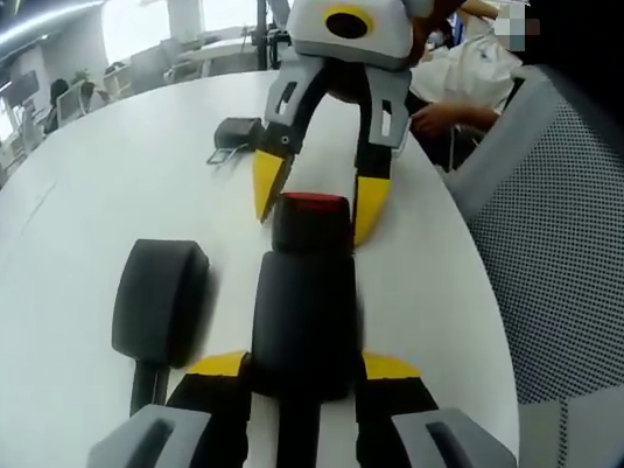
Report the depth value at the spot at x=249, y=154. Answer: Looks like 25.3 cm.
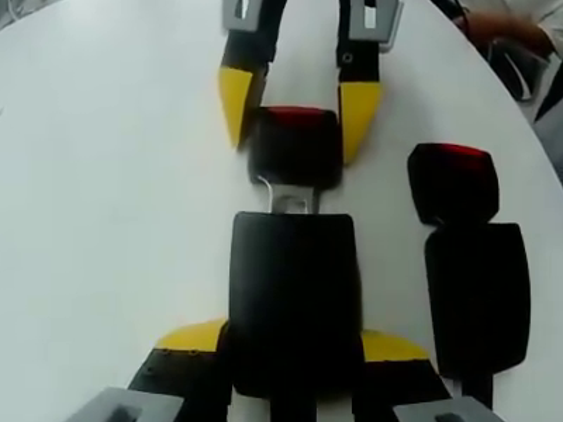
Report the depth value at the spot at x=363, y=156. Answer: Looks like 18.1 cm.
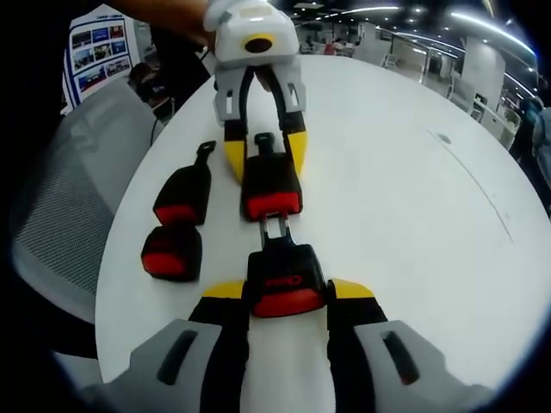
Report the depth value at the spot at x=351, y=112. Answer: Looks like 30.7 cm.
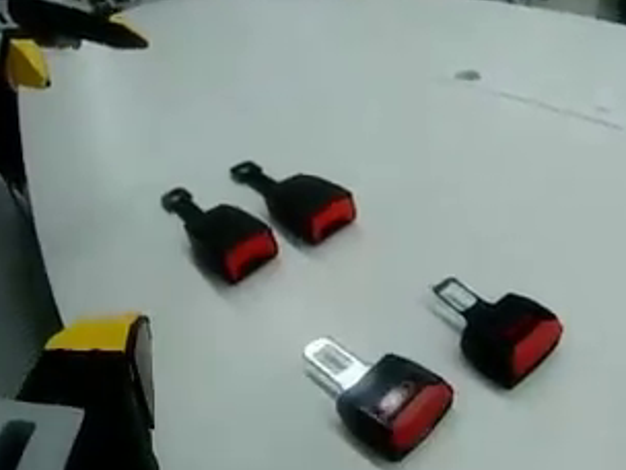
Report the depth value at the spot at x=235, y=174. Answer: Looks like 44.7 cm.
